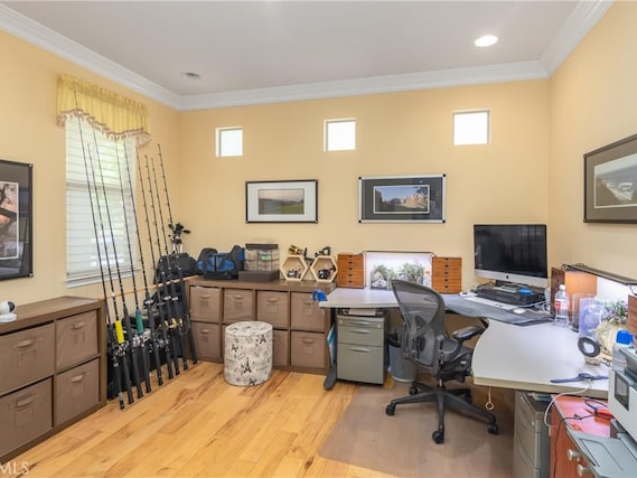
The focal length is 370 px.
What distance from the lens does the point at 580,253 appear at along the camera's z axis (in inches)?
103

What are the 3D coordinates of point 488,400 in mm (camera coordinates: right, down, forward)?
(1315, 1247, 2897)

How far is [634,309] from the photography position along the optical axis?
5.64ft

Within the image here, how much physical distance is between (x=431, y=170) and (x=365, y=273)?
1.17 m

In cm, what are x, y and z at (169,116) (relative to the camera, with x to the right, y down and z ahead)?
(-164, -134, 408)

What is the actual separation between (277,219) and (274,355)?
1.38 metres

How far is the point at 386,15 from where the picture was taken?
2494mm

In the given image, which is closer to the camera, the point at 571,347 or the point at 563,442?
the point at 563,442

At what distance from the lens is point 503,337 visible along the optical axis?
2104 mm

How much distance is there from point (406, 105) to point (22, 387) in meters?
3.66

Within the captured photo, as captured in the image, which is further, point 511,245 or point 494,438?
point 511,245

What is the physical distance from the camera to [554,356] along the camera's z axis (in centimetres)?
183

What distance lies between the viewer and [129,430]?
248cm

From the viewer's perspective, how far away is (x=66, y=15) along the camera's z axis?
2.47m

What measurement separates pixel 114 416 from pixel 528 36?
4.09 meters

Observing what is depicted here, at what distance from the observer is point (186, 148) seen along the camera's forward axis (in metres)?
4.25

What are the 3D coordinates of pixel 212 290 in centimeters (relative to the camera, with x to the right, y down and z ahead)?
(-105, 51, 368)

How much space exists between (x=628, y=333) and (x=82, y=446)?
9.95 feet

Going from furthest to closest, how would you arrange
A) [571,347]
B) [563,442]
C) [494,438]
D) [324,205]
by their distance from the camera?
1. [324,205]
2. [494,438]
3. [571,347]
4. [563,442]

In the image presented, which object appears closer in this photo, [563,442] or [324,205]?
[563,442]

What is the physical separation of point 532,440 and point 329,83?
327 centimetres

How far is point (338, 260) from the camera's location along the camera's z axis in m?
3.61

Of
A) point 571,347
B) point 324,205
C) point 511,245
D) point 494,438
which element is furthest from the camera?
point 324,205
